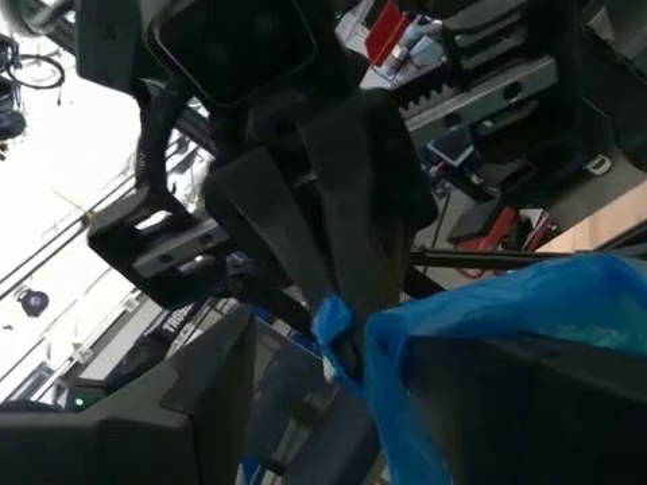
camera distance: point column 264, row 329 less than point column 262, row 51? Reply YES or NO. -> NO
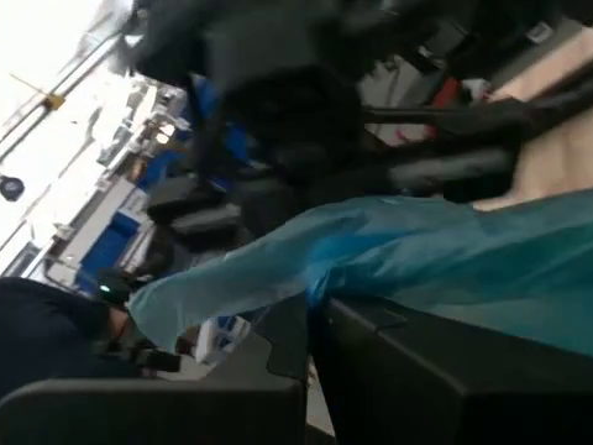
camera distance: point column 525, row 256 less than point column 526, row 173? Reply YES or NO. -> YES
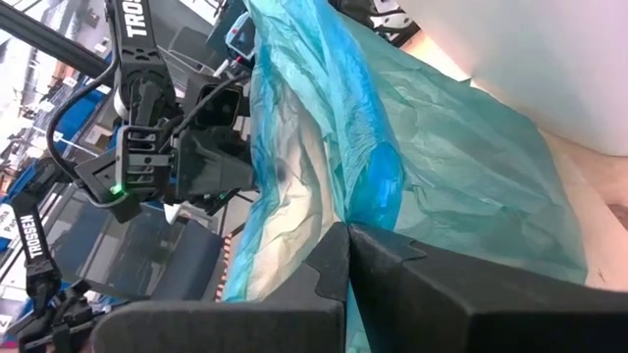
camera distance: point column 534, row 200 less than point column 67, row 265? Reply YES or NO. -> YES
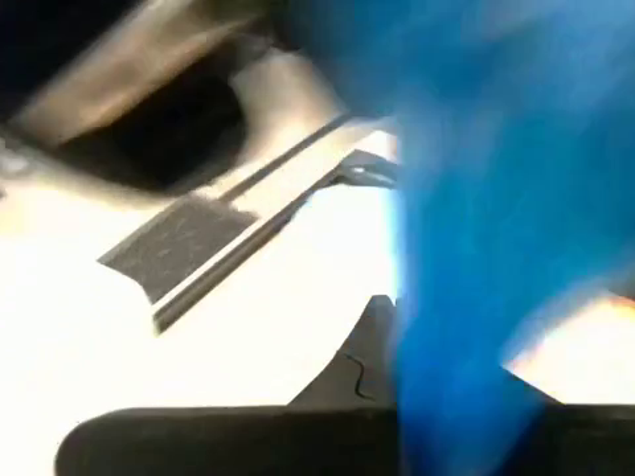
camera distance: point column 197, row 288 less than point column 594, row 352? Reply YES or NO. -> NO
